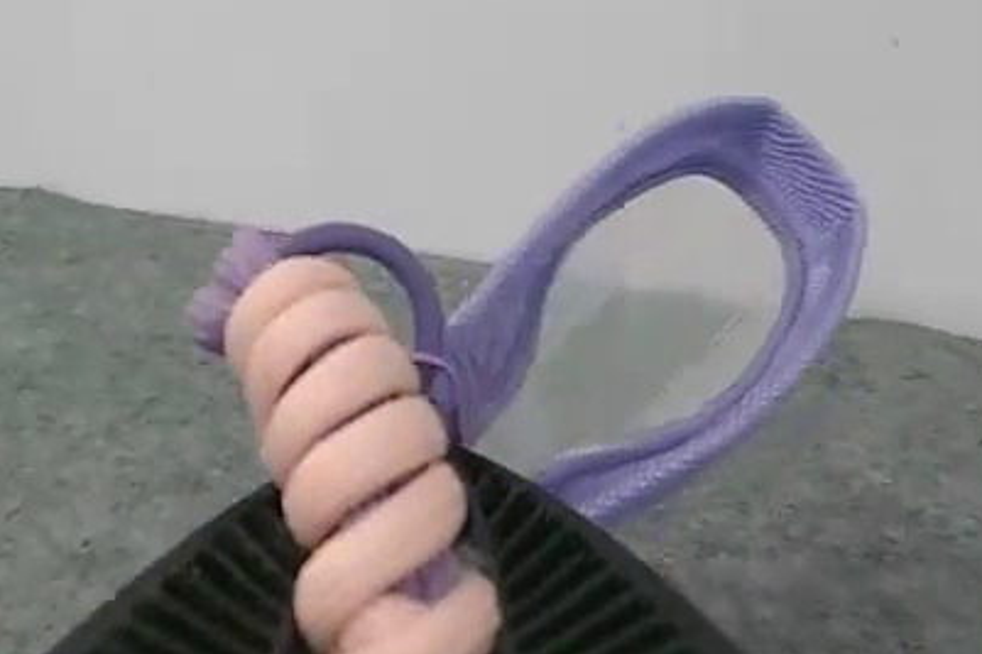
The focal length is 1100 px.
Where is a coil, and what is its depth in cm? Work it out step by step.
Pixel: (371, 496)
Opposite edges: (285, 503), (446, 460)
Apparent size = √((446 - 285)² + (503 - 460)²) = 167 px
Physical size ≈ 1.6 cm
Depth = focal length × physical size / apparent size = 1100 × 1.6 / 167 = 10.5 cm
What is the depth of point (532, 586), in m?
0.10
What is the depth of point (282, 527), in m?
0.11
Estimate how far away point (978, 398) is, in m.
0.46
